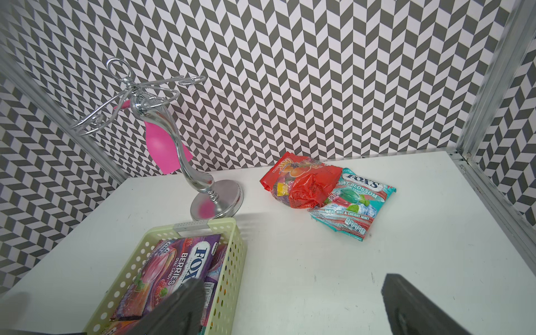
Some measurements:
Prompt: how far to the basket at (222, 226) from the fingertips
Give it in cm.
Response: about 29.6 centimeters

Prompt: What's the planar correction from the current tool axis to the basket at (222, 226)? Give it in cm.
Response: 11.5 centimeters to the left / 15.9 centimeters down

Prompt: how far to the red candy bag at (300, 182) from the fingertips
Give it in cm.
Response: about 34.4 centimeters

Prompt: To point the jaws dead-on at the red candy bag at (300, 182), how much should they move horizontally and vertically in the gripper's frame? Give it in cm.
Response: 4.5 centimeters to the right / 12.0 centimeters down

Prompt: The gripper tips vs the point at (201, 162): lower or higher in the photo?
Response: lower

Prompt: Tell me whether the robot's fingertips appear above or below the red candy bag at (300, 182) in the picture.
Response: below

